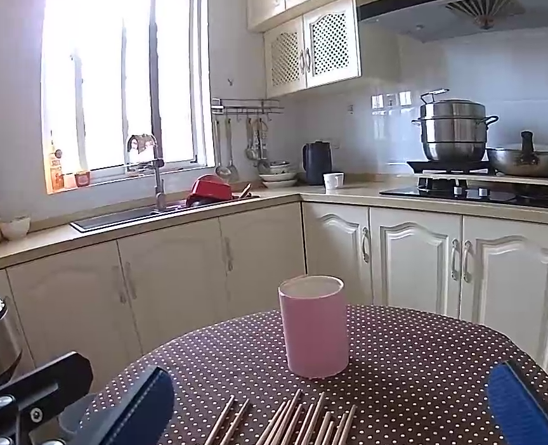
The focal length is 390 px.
How far apart are the surface at (x=452, y=139) and the surface at (x=107, y=224) in real space, point to point?
Answer:
1.39 metres
How much larger is the depth of the surface at (x=399, y=187) than that of the surface at (x=421, y=247)?
Answer:
0.40 metres
Does the photo show a pink holder? Write 1 for yes and 0 for no.
Answer:
1
